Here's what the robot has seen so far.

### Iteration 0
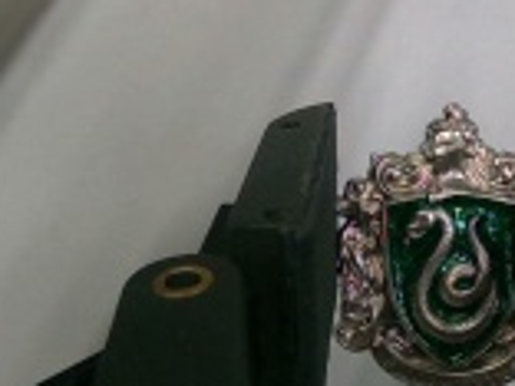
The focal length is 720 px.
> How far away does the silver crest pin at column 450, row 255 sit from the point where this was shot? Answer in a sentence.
The camera is 84mm from the silver crest pin at column 450, row 255.
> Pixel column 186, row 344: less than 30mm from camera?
No.
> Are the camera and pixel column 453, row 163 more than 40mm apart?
Yes.
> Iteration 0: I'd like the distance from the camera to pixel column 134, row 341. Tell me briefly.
About 65mm from the camera.
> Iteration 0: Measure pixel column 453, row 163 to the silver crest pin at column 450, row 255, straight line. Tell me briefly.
Around 11mm.

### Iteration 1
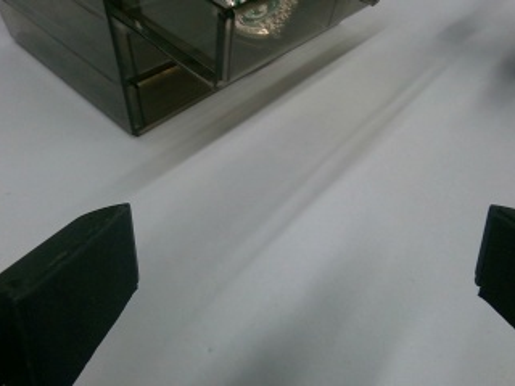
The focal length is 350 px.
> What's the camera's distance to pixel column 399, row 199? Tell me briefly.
Looks like 208mm.
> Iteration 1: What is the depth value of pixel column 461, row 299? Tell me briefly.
Somewhere near 173mm.
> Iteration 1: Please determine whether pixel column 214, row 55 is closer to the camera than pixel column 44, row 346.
No.
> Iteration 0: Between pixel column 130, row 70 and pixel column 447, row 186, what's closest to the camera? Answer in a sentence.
Pretty sure it's pixel column 447, row 186.
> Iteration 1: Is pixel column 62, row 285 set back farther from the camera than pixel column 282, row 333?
No.
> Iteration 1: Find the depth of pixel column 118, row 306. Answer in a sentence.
I'd say 81mm.
